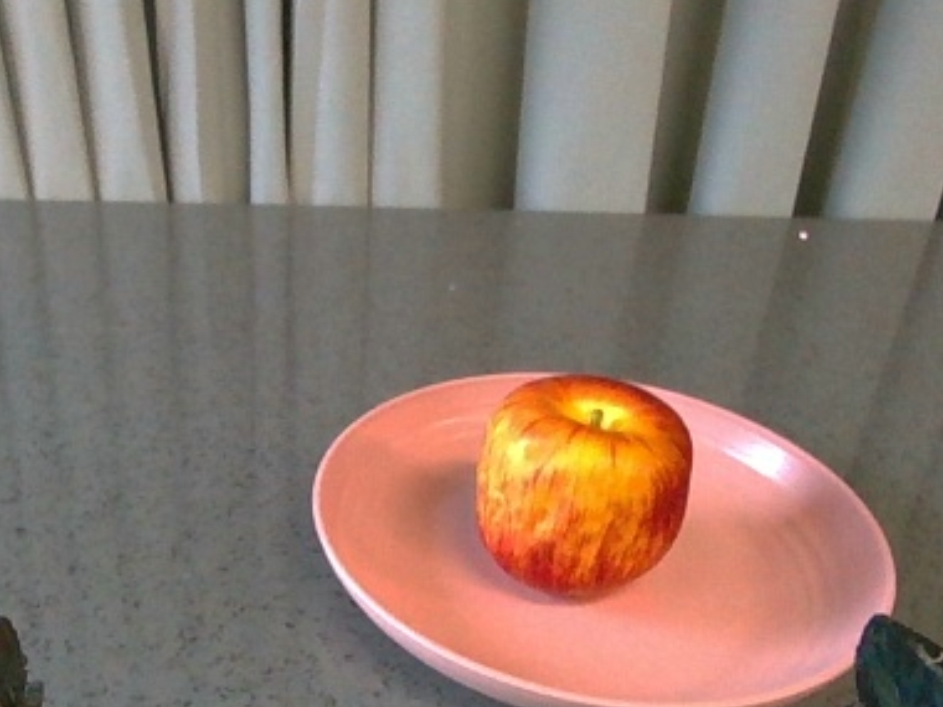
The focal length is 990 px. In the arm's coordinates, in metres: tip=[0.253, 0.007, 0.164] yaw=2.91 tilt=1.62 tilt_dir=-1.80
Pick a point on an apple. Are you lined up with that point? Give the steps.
Apple: pixel (581, 482)
Going straight down, the gripper lands: below the image
Gap right in the image: about 0.068 m
Gap up in the image: about 0.176 m
Image right, in the arm's axes = (cos(yaw), sin(yaw)) = (cos(2.91), sin(2.91)) = (-0.973, 0.230)
Image up, in the arm's axes = (-sin(yaw), cos(yaw)) = (-0.230, -0.973)
Move = gap right * image right + gap up * image up = 0.068 * (-0.973, 0.230) + 0.176 * (-0.230, -0.973) = (-0.107, -0.156) m
Goal = tip + move = (0.253, 0.007) + (-0.107, -0.156) = (0.146, -0.149) m
Distance to move = sqrt((-0.107)^2 + (-0.156)^2) = 0.189 m
Lined up (within 0.02 m)? 0.189 >= 0.02, so no
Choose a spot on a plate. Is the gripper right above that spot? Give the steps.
Plate: pixel (768, 623)
Going straight down, the gripper lands: below the image
Gap right in the image: about 0.138 m
Gap up in the image: about 0.176 m
Image right, in the arm's axes = (cos(yaw), sin(yaw)) = (cos(2.91), sin(2.91)) = (-0.973, 0.230)
Image up, in the arm's axes = (-sin(yaw), cos(yaw)) = (-0.230, -0.973)
Move = gap right * image right + gap up * image up = 0.138 * (-0.973, 0.230) + 0.176 * (-0.230, -0.973) = (-0.175, -0.140) m
Goal = tip + move = (0.253, 0.007) + (-0.175, -0.140) = (0.078, -0.133) m
Distance to move = sqrt((-0.175)^2 + (-0.140)^2) = 0.224 m
Lined up (within 0.02 m)? 0.224 >= 0.02, so no
